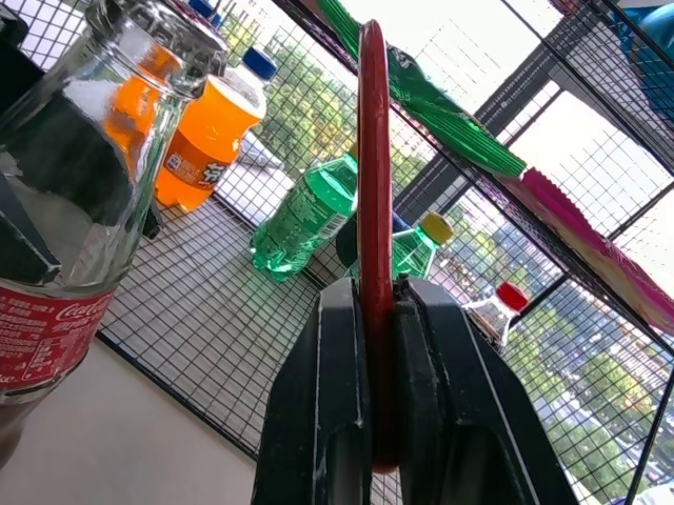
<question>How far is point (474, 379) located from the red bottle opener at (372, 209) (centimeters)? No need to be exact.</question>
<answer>Just about 4 cm.</answer>
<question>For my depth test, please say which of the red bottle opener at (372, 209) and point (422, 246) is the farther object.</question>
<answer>It's point (422, 246).</answer>
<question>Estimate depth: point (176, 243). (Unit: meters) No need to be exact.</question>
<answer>Somewhere near 0.34 m.</answer>
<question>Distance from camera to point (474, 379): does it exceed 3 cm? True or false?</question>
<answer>True</answer>
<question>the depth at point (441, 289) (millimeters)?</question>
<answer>Approximately 86 mm.</answer>
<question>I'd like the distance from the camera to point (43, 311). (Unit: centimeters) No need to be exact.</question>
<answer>Roughly 11 cm from the viewpoint.</answer>
